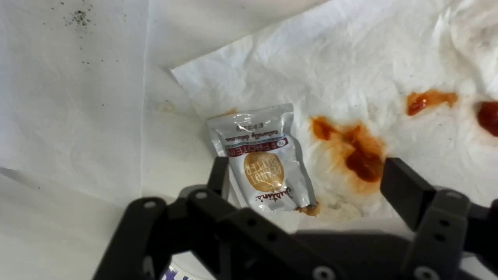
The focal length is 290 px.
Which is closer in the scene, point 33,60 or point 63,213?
point 33,60

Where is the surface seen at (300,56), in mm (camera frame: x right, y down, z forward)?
(34, -57, 194)

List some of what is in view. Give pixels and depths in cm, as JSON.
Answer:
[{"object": "peanut butter packet", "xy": [264, 159], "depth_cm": 24.2}]

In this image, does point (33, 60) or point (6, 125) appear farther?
point (6, 125)

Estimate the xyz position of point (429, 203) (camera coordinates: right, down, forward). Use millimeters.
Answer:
(76, 27, 122)

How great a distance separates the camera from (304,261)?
0.07 meters

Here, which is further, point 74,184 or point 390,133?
point 74,184

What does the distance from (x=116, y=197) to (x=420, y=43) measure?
300mm

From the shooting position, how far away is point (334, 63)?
192 mm

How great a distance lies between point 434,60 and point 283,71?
95 mm

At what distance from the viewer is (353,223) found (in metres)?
0.26

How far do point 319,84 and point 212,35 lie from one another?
0.08 meters

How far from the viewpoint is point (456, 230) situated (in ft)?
0.29

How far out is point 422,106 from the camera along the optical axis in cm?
19.6

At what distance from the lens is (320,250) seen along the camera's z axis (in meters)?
0.09

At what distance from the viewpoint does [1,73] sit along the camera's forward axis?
0.812ft

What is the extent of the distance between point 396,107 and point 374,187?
0.07m

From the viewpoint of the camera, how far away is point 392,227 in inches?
9.86
